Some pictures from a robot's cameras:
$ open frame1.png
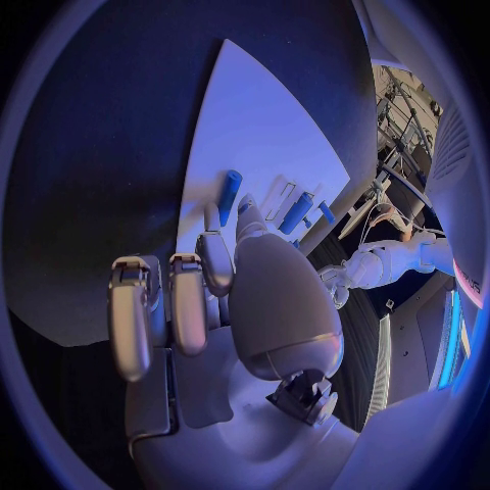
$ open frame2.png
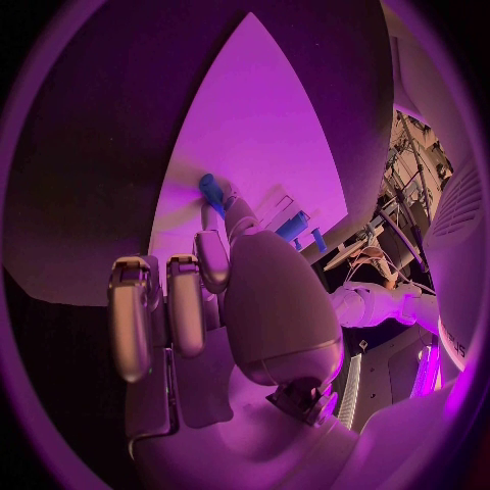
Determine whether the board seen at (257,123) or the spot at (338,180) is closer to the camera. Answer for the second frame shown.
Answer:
the board seen at (257,123)
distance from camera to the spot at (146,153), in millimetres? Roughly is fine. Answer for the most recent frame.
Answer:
around 77mm
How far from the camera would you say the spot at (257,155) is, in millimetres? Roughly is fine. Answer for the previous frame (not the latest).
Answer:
around 122mm
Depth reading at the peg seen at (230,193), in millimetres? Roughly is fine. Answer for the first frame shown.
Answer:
around 119mm
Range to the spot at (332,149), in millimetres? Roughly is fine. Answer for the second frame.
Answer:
around 128mm
